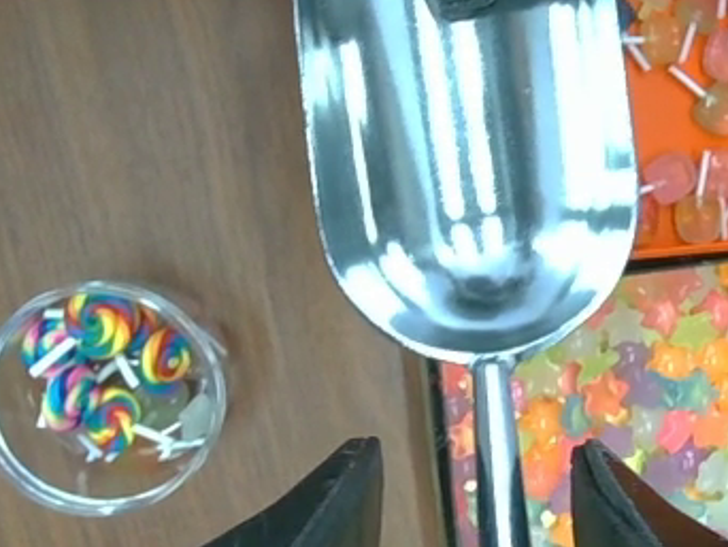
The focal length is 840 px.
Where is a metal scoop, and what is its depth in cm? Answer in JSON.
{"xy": [471, 141], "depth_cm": 15.2}
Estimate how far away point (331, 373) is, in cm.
36.5
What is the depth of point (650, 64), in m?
0.37
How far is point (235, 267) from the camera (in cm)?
35.3
